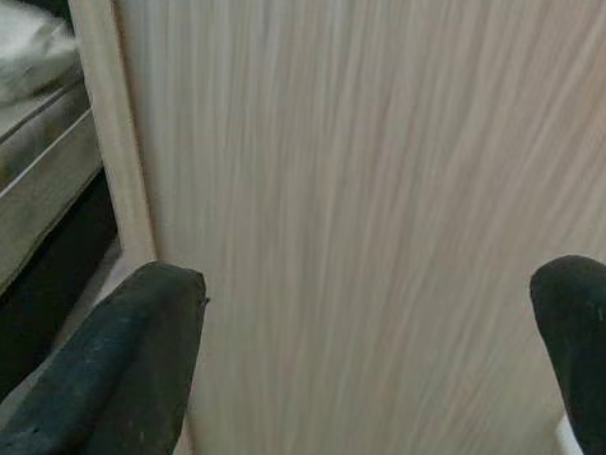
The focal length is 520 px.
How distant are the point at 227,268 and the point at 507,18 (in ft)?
0.513

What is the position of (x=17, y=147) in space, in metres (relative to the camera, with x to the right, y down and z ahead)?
(-0.459, -0.128, 0.870)

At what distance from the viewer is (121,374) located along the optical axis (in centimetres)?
6.4

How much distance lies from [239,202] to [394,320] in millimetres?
98

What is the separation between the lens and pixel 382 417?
0.309m

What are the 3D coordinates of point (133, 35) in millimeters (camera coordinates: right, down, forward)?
(-58, -66, 184)

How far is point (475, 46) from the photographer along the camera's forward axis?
172 millimetres

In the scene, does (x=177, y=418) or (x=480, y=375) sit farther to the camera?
(x=480, y=375)

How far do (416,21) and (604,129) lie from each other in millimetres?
80

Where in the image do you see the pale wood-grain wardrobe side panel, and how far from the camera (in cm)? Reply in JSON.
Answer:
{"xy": [378, 173], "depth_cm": 20.6}

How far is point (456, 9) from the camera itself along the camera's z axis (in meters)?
0.166

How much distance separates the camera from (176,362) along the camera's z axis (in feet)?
0.272

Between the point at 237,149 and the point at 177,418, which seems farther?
the point at 237,149

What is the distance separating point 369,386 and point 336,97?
0.571 ft

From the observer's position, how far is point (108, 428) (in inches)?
2.40

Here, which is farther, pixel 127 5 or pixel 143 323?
pixel 127 5

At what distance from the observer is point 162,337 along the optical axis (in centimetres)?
7.7

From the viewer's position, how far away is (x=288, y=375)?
0.960 feet
